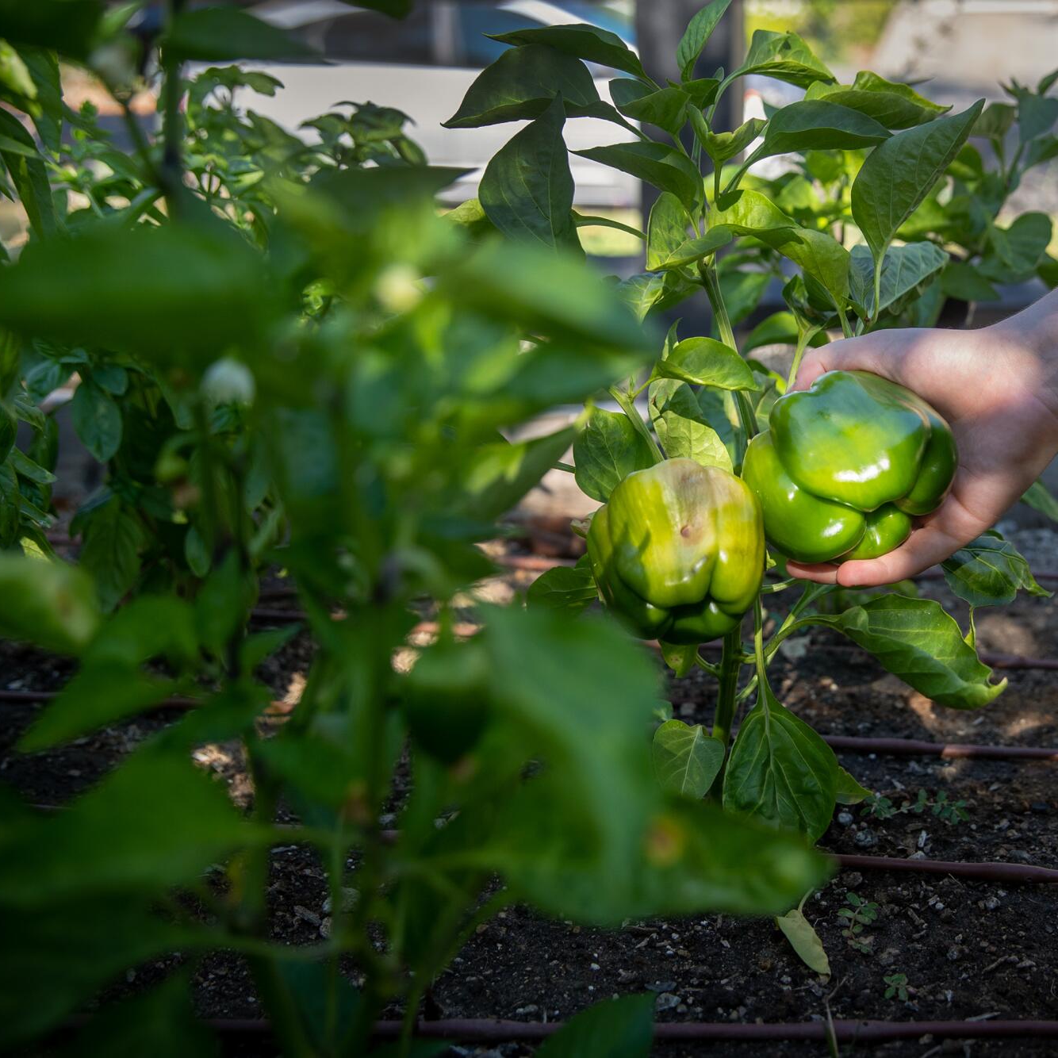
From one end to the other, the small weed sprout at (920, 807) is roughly 45 millimetres.
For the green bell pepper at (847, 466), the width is 82 millimetres.
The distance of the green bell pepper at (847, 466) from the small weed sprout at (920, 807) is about 194 millimetres.
